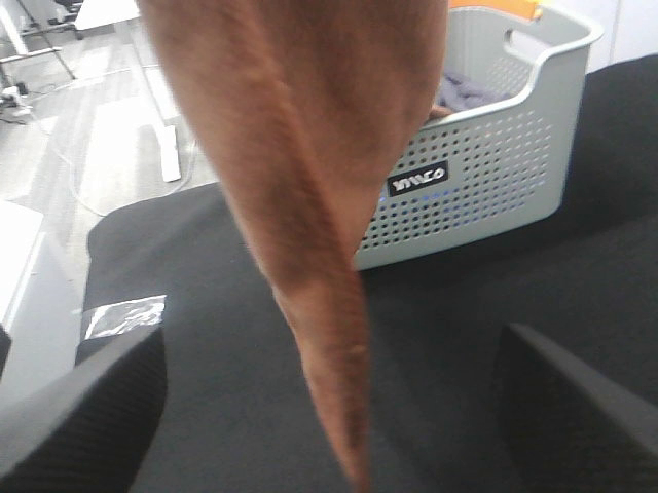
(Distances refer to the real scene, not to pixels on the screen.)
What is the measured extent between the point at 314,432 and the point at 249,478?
2.13 inches

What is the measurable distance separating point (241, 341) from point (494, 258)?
25.0 cm

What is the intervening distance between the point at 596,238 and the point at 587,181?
9.8 centimetres

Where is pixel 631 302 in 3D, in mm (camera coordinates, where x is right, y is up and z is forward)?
(248, -60, 426)

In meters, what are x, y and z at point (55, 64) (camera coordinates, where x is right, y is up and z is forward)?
(-1.791, 1.078, 3.395)

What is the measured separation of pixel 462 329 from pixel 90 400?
384 millimetres

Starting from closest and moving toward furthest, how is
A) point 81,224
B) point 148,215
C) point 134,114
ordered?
point 148,215 < point 81,224 < point 134,114

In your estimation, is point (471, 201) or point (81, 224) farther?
point (81, 224)

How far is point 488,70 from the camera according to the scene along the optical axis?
579 mm

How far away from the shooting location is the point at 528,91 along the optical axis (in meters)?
0.393

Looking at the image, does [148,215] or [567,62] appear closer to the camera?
[567,62]

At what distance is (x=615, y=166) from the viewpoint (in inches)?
22.62

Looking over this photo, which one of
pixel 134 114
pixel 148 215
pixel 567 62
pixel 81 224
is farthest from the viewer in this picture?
pixel 134 114

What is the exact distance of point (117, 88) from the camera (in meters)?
2.827

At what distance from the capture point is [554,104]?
40.9cm

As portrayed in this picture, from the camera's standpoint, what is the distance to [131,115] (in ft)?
8.224

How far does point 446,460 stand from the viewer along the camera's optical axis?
348 millimetres

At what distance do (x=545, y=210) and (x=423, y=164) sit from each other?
0.158 meters

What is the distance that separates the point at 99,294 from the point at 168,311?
9.8 centimetres

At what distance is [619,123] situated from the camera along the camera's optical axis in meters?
0.644

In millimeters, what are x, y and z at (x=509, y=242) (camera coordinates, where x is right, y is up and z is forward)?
(176, -14, 506)

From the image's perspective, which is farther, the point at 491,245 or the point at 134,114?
the point at 134,114

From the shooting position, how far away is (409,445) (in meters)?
0.360
